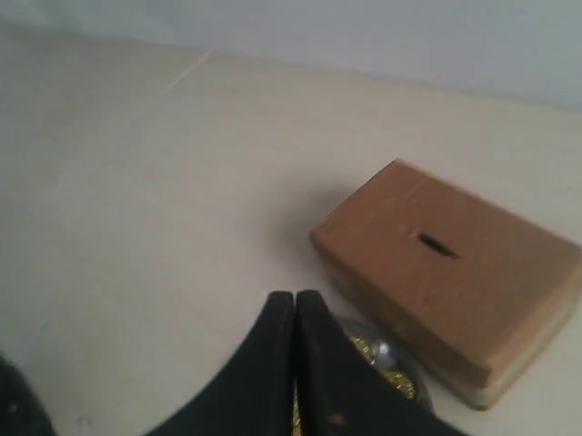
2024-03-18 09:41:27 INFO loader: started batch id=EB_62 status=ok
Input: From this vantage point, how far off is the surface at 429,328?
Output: 13.6 inches
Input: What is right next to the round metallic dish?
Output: A brown box
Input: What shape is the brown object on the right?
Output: It is a rectangular block shape with slightly rounded corners.
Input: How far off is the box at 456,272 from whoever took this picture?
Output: 14.5 inches
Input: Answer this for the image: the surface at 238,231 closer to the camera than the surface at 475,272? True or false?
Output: false
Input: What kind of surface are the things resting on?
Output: They are resting on a plain, pale, flat surface.
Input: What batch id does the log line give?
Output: EB_62
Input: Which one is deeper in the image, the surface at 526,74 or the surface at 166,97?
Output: the surface at 166,97
